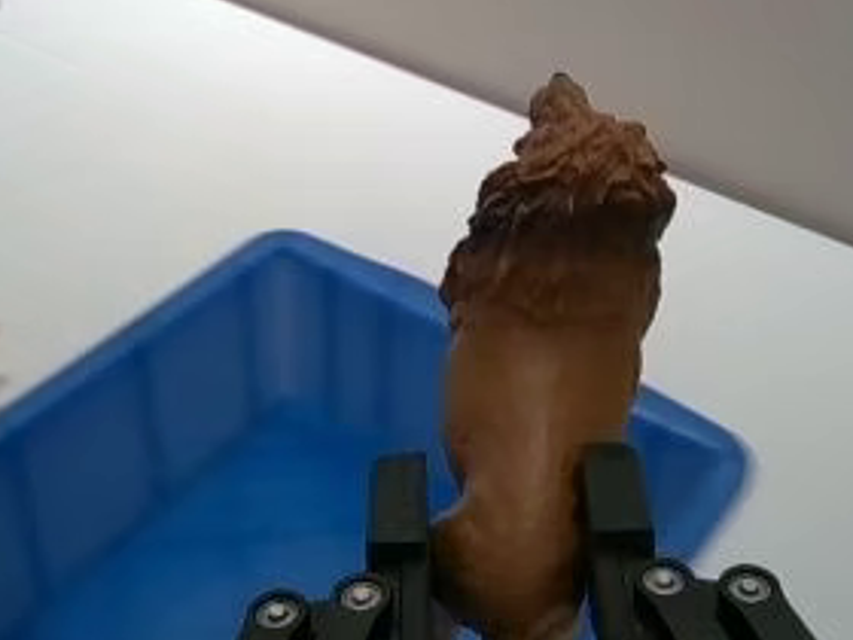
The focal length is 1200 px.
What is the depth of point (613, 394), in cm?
17.0
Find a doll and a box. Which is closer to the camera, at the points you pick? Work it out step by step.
Doll: at (549, 330), depth ≈ 17.0 cm
Box: at (47, 486), depth ≈ 33.6 cm
Compare the depths: 17.0 < 33.6
Closer: doll
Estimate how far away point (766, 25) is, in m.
0.528
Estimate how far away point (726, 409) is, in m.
0.450
